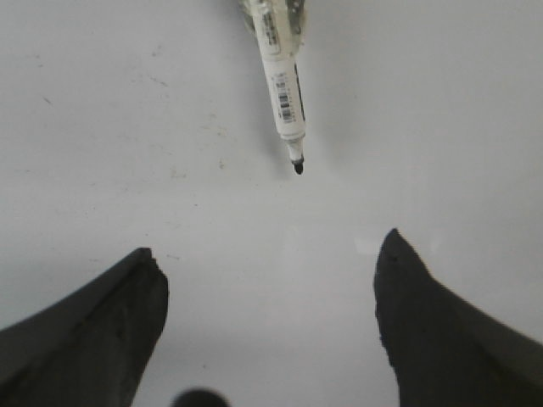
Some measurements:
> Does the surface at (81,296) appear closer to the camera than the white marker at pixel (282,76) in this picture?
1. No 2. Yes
2.
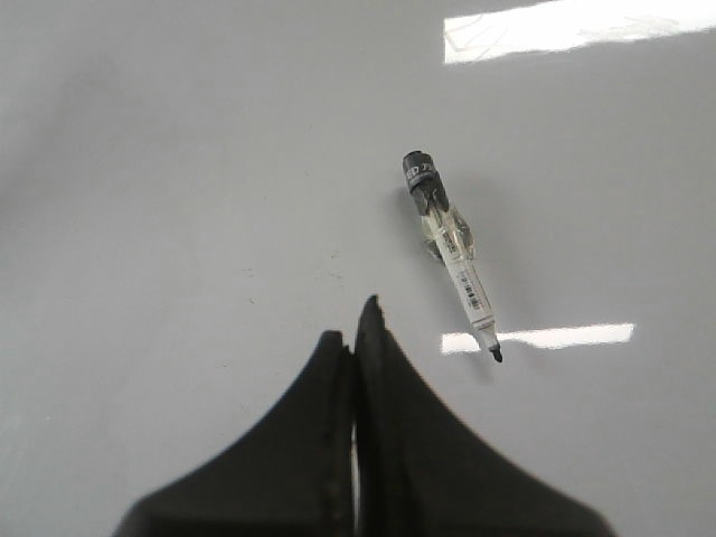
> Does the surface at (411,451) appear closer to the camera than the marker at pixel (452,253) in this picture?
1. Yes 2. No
1.
